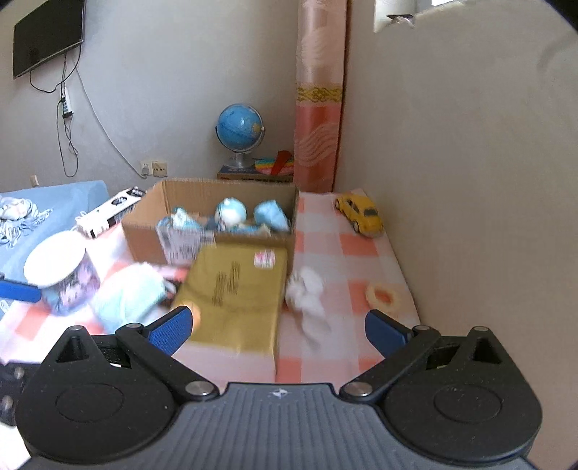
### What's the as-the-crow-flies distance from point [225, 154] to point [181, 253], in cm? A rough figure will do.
~107cm

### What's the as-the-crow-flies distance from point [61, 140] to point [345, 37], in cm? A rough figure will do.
~165cm

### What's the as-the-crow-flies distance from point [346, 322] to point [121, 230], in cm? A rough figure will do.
~40cm

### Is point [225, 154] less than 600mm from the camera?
No

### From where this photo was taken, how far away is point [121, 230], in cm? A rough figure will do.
Around 42cm.

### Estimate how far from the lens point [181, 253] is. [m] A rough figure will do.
Close to 0.32m.

